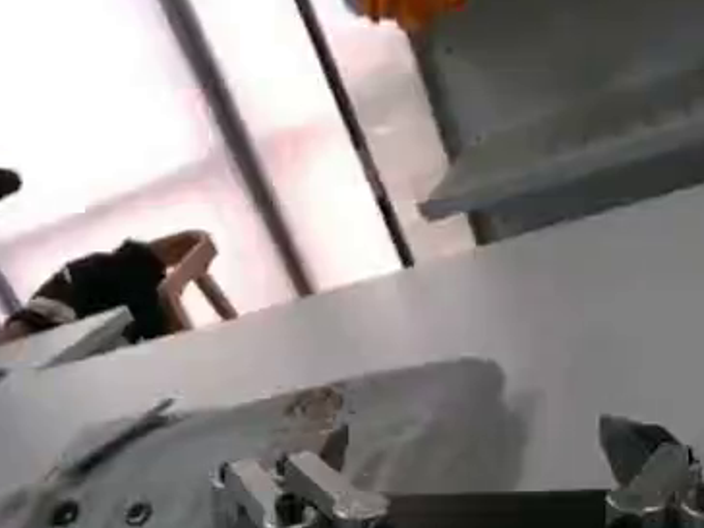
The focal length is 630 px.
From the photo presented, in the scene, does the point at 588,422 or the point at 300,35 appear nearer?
the point at 588,422

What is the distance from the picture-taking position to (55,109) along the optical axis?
214.7 centimetres

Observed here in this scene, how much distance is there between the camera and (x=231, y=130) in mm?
1936

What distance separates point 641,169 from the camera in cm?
115.4

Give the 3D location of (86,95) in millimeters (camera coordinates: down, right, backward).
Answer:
(-503, -786, -2091)

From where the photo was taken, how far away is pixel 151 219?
2.148 m

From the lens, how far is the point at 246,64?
1851 mm

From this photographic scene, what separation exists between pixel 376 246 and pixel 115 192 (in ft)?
2.916

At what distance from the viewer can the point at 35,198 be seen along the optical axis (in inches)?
90.10

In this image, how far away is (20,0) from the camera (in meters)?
2.066

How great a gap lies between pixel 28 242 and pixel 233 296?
77.4 centimetres

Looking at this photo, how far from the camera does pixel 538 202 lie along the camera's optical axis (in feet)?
3.969

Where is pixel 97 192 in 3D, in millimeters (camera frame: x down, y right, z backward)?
(-224, -796, -2193)

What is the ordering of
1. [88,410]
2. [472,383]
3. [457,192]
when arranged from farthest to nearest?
[457,192]
[88,410]
[472,383]

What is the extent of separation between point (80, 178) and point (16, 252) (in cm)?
41.8

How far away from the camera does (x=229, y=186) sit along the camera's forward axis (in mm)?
2000

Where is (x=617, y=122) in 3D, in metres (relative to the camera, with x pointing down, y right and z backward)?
(-0.273, 0.511, -1.161)

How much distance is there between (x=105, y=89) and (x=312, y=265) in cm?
80.9

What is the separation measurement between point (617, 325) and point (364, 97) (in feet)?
3.928

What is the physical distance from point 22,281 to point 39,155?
47.9 centimetres

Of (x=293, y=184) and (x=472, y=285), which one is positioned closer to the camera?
(x=472, y=285)

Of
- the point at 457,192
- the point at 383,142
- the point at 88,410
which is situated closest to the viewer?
the point at 88,410

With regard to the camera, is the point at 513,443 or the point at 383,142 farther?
the point at 383,142
